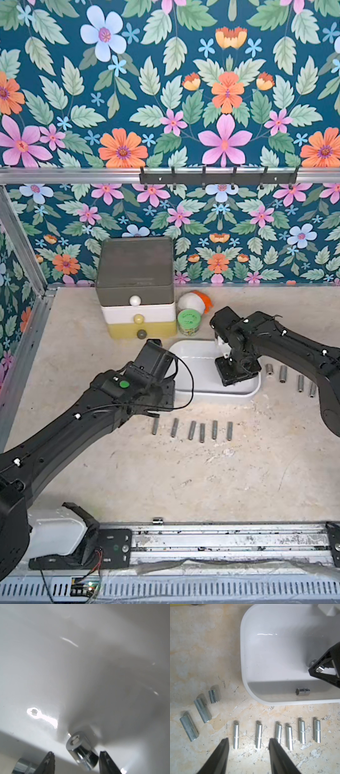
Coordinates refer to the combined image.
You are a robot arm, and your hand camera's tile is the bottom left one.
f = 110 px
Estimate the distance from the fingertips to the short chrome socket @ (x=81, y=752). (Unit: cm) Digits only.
0.9
